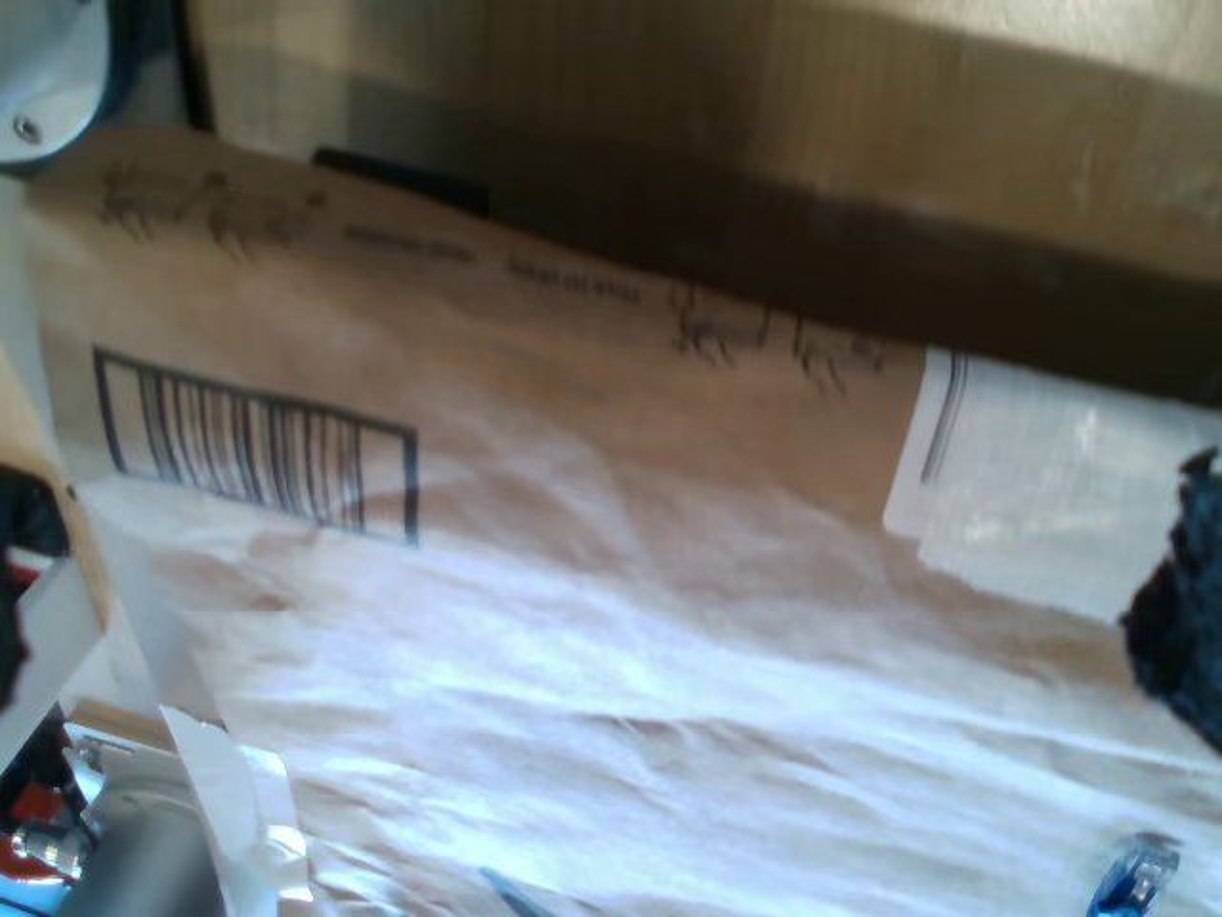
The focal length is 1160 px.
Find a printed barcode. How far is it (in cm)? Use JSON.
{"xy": [258, 444], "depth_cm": 25.7}
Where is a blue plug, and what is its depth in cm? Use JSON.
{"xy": [1142, 874], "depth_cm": 31.9}
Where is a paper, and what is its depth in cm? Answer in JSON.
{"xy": [573, 631], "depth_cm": 28.3}
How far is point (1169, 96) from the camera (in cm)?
25.6
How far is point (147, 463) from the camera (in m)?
0.27
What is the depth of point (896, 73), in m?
0.27
